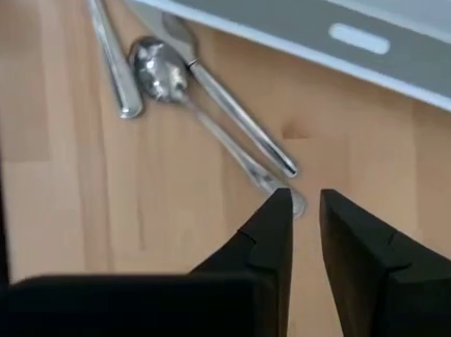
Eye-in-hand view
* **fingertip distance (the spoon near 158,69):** 0.196 meters.
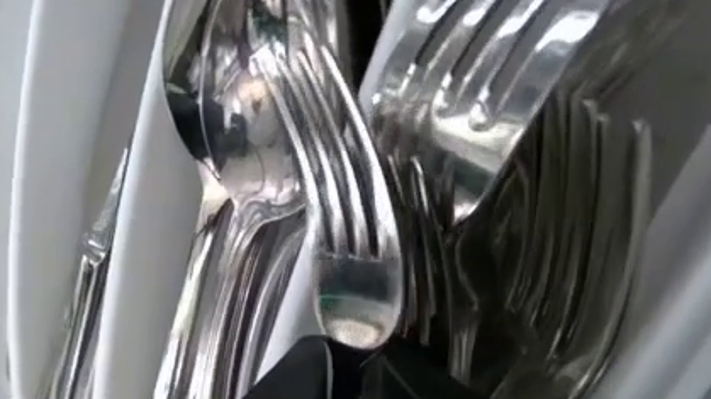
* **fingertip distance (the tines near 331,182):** 0.036 meters.
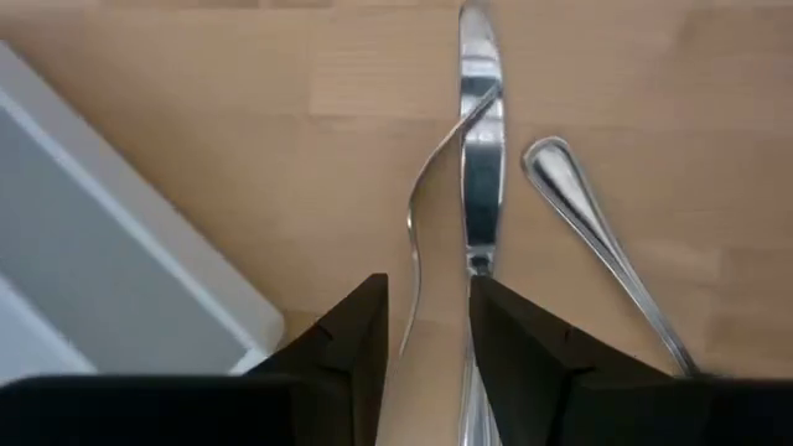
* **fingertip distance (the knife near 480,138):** 0.092 meters.
